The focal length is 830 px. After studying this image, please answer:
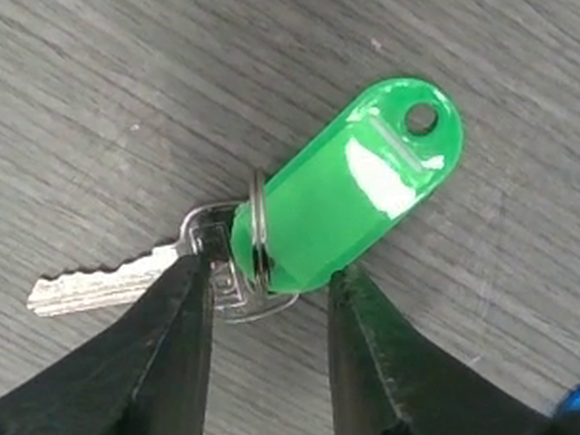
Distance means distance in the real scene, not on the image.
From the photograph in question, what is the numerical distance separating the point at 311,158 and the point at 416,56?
26 mm

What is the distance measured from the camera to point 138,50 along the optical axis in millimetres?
145

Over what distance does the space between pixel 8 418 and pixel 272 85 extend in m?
0.085

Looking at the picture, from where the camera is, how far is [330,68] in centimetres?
14.6

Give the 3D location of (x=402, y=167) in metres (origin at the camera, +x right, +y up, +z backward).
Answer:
(0.020, 0.009, -0.146)

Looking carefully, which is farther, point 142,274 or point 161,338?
point 142,274

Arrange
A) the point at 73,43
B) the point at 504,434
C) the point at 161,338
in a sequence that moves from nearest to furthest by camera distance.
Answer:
the point at 504,434 < the point at 161,338 < the point at 73,43

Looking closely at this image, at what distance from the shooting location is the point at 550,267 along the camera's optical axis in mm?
159

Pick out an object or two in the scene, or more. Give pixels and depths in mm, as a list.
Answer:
- green key (343,190): 147 mm

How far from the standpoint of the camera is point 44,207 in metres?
0.156

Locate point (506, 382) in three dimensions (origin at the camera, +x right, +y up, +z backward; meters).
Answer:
(0.044, -0.033, -0.168)

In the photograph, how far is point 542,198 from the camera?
15.5cm

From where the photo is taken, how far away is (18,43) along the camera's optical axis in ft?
0.476

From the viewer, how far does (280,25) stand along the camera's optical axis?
0.471ft

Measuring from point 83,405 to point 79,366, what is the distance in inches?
0.49

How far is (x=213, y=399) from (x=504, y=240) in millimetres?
66

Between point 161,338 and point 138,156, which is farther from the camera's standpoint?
point 138,156

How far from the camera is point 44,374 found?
9.3cm
